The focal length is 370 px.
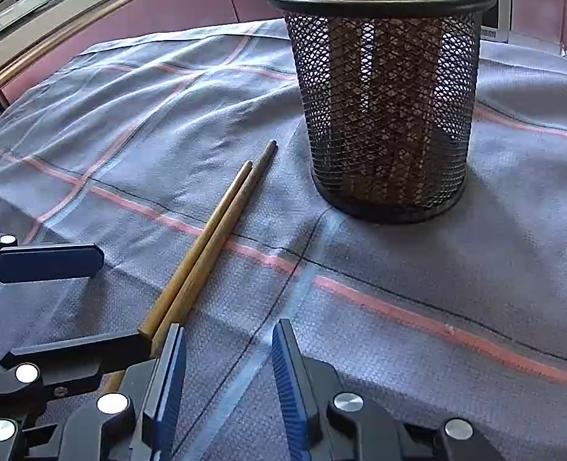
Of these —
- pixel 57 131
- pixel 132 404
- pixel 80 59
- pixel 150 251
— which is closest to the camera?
pixel 132 404

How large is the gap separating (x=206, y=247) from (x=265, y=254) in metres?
0.026

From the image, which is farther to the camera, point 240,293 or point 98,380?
point 240,293

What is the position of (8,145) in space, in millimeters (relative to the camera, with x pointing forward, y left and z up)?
(302, 280, 93)

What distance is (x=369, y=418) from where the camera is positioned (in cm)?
7.4

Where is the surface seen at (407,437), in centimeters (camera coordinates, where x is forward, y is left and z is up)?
(7.2, -3.0, -4.6)

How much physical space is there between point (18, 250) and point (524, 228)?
231mm

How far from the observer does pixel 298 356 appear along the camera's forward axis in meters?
0.099

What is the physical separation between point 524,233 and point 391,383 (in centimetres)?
9.3

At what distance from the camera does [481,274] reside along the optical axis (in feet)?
0.446

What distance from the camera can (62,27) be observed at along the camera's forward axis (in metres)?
0.539

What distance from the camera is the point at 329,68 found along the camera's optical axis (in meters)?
0.122

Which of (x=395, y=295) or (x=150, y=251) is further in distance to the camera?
(x=150, y=251)

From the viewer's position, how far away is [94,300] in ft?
0.527

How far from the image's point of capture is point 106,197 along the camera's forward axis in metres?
0.209

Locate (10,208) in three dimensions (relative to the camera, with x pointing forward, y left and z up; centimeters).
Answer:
(22.2, 20.1, 1.8)

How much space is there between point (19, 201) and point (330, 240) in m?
0.226

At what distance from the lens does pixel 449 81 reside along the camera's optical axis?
11.5 cm

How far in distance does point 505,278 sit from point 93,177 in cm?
24.3

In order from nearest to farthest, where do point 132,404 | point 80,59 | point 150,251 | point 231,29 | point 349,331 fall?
1. point 132,404
2. point 349,331
3. point 150,251
4. point 231,29
5. point 80,59

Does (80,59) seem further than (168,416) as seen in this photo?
Yes

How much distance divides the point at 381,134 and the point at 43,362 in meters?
0.144

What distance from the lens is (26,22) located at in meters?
0.511
